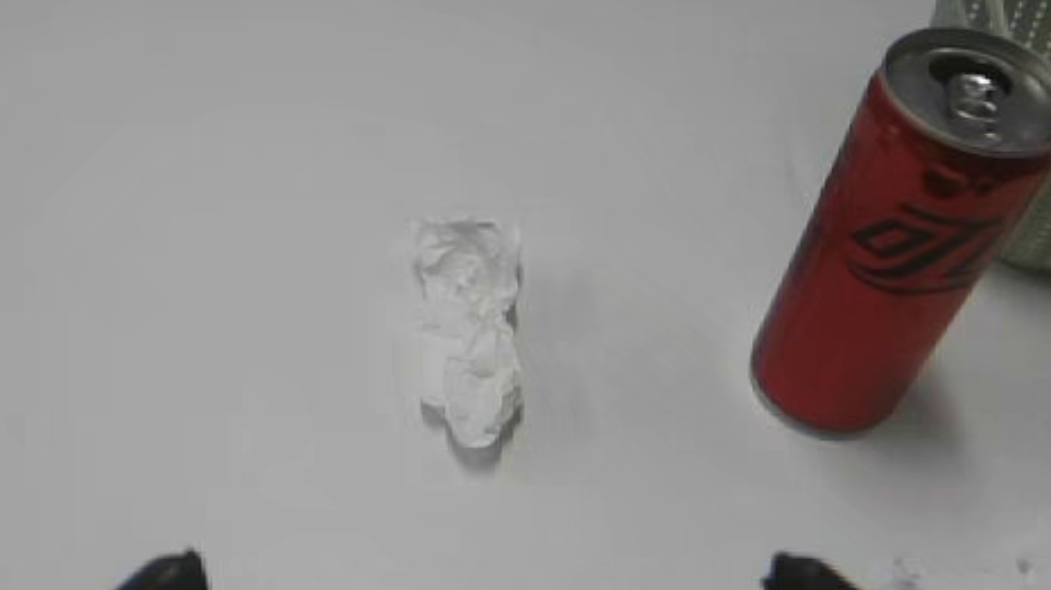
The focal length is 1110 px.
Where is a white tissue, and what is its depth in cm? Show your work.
Position in the image: (466, 258)
Edges: (420, 332), (512, 331)
Span in the image = sqrt((512 - 420)^2 + (332 - 331)^2) = 92 px
Real span ≈ 3.4 cm
Depth = focal length * real span / span in the image = 1110 * 3.4 / 92 = 41.0 cm
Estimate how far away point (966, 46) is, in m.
0.321
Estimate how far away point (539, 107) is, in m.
0.510
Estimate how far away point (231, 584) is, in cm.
35.7
